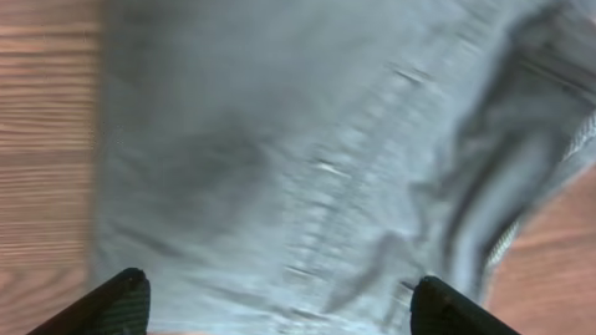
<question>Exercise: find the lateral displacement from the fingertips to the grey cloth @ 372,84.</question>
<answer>right 5.2 cm</answer>
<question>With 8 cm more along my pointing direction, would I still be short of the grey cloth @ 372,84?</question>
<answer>yes</answer>
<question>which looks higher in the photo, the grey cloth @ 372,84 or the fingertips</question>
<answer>the grey cloth @ 372,84</answer>
